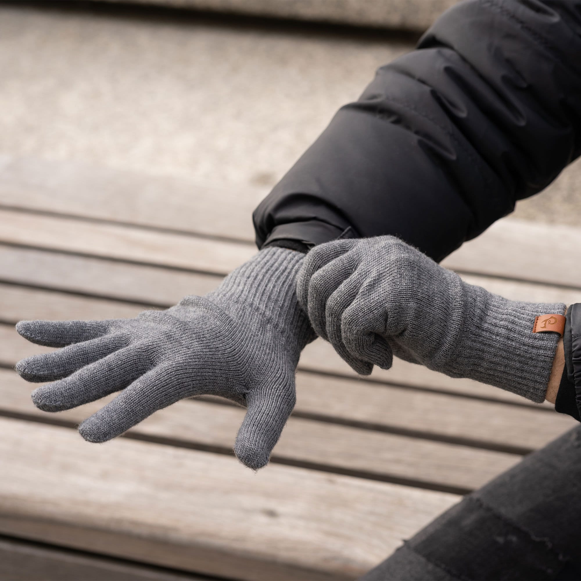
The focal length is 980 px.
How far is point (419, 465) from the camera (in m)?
0.791
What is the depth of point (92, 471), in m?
0.778
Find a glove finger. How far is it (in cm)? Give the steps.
Location: (140, 401)
Edge pixels: (82, 435), (191, 372)
Span in the image = √((191 − 82)² + (435 − 372)²) = 126 px
Real span ≈ 7.5 cm
Distance = focal length × real span / span in the image = 980 × 7.5 / 126 = 58.3 cm
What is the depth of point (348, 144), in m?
0.691
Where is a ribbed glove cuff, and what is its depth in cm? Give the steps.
Location: (505, 343)
Edge pixels: (463, 283), (546, 388)
Span in the image = √((546 − 463)² + (388 − 283)²) = 134 px
Real span ≈ 8.4 cm
Distance = focal length × real span / span in the image = 980 × 8.4 / 134 = 61.4 cm
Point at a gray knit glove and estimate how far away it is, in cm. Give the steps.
Location: (183, 357)
Edge pixels: (25, 378), (313, 334)
Span in the image = √((313 − 25)² + (378 − 334)²) = 291 px
Real span ≈ 18.4 cm
Distance = focal length × real span / span in the image = 980 × 18.4 / 291 = 62.0 cm
